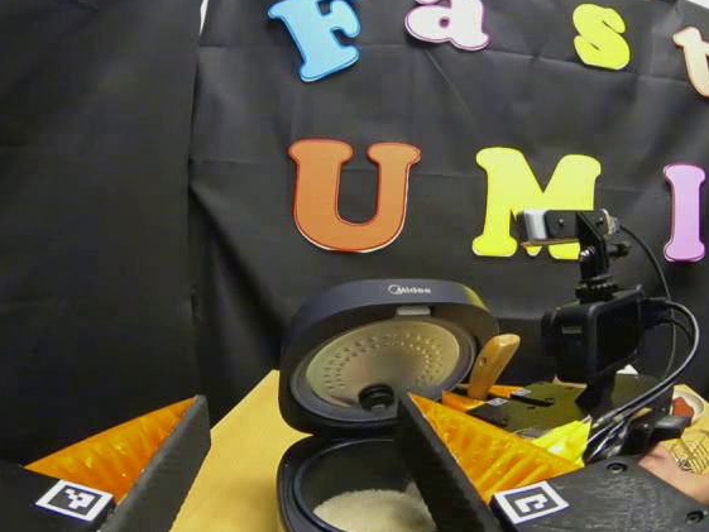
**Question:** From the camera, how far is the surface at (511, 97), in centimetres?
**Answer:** The depth is 85.3 centimetres.

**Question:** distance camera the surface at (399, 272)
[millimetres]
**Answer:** It's about 937 millimetres away.

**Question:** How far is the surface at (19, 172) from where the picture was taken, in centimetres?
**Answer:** It's roughly 52.9 centimetres from the lens.

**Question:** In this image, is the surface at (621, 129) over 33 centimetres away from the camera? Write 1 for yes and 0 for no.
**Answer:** 1

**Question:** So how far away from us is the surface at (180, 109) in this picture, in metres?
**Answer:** 0.859 metres from the camera.

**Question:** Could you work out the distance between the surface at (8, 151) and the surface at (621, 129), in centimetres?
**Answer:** Roughly 135.9 centimetres.

